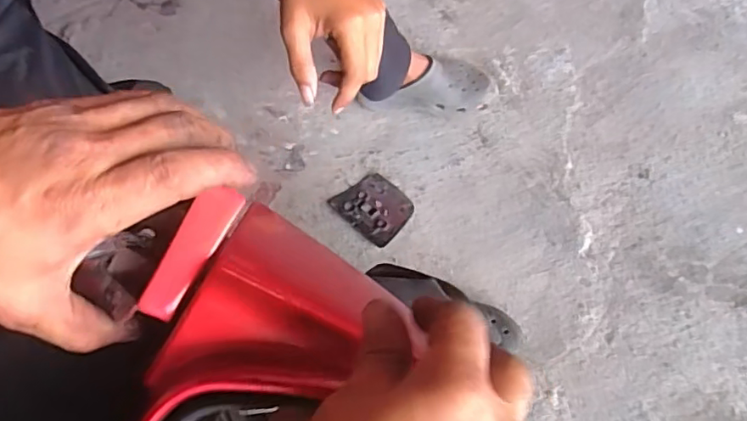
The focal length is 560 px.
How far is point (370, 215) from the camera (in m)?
0.953
